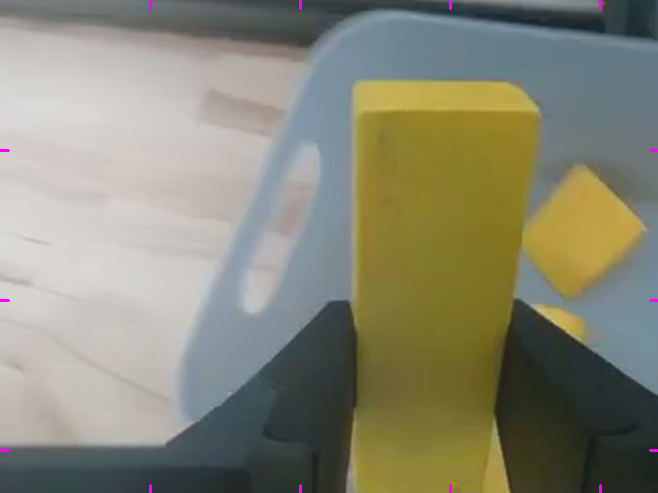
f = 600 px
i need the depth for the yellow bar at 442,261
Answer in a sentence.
It's about 9 centimetres away.
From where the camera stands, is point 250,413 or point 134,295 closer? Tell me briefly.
Should be point 250,413.
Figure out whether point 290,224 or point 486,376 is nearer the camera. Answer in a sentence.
Point 486,376 is nearer.
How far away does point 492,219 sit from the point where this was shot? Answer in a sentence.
Point 492,219 sits about 8 centimetres away.
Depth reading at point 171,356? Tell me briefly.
Approximately 25 centimetres.
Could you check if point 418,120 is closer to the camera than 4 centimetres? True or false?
false
